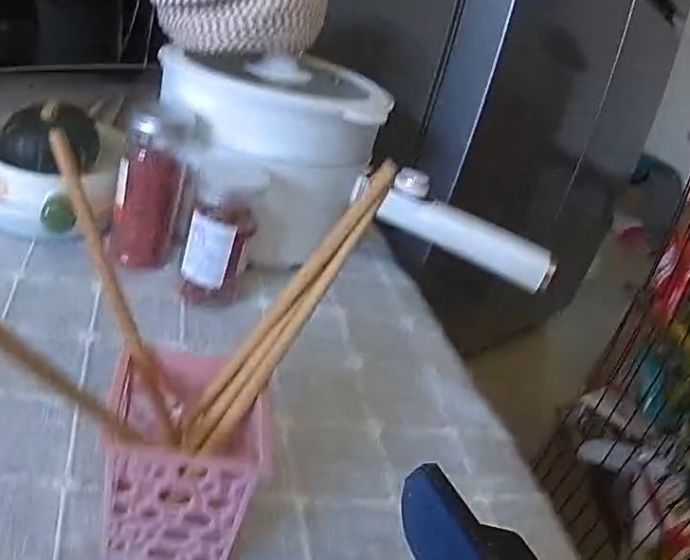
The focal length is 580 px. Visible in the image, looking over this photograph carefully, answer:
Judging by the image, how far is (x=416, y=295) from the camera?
0.62 m

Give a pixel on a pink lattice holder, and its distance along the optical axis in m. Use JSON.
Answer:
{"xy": [187, 488], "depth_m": 0.244}

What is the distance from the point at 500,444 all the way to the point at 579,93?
2.014ft

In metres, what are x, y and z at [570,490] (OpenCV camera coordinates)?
(0.289, 0.245, 0.650)

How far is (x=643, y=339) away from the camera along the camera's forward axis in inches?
23.71

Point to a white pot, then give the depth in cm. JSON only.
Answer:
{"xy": [277, 128], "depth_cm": 48.2}

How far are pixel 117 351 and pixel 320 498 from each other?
0.615ft

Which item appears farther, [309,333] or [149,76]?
[149,76]

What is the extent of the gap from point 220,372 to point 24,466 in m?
0.14

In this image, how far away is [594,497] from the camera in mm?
598

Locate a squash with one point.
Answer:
[39,150]

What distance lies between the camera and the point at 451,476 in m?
0.41

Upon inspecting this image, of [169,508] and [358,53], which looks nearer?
[169,508]

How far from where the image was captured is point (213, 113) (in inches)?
18.84

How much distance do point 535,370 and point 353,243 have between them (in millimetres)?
1038

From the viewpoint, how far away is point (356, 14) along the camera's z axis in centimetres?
74.8

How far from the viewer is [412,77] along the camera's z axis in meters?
0.71

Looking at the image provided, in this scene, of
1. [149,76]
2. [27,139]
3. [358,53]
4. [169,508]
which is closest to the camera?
[169,508]

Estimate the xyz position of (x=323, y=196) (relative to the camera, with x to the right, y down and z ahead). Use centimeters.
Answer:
(-1.8, -7.7, 54.1)

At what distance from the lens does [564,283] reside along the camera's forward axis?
129.9 centimetres
